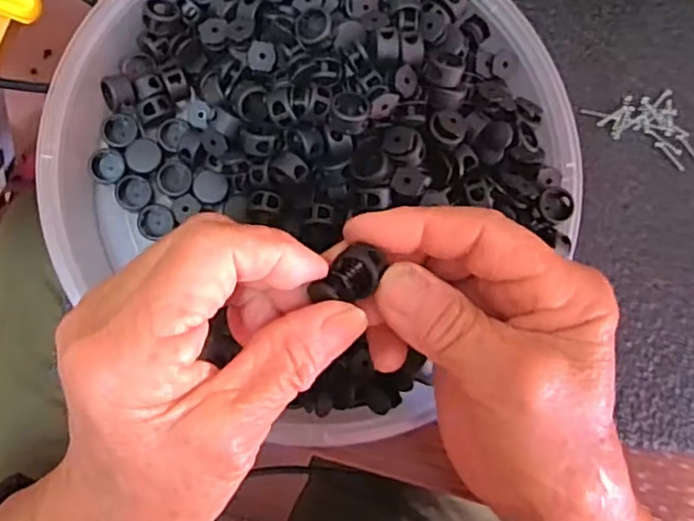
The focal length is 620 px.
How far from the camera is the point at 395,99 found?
0.264 meters

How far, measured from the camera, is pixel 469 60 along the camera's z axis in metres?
0.295

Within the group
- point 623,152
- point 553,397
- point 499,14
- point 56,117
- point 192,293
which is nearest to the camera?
point 192,293

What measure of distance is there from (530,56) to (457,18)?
3.9 cm

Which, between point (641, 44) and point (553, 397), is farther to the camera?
point (641, 44)

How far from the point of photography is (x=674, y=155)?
34.0cm

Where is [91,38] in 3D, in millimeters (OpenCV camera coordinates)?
(-113, -98, 260)

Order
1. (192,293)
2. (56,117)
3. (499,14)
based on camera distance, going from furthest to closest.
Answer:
(499,14), (56,117), (192,293)

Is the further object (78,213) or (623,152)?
(623,152)

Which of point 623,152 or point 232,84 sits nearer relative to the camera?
point 232,84

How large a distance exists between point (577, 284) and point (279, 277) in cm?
9.8

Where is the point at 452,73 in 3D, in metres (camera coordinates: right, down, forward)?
(0.046, -0.083, 0.272)

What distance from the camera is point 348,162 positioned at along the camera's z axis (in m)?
0.271

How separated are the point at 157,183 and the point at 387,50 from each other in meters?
0.120

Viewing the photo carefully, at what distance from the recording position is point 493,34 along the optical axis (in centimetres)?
30.2

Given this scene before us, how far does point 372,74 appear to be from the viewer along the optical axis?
0.272 m

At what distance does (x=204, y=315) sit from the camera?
0.170 meters

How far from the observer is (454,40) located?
0.933ft

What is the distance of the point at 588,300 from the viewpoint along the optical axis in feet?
0.689

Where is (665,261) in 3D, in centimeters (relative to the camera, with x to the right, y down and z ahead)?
(16.5, -0.2, 33.7)

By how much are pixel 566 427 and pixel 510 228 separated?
2.54 inches

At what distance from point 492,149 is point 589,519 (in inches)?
5.92

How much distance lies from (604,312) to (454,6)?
0.163 meters
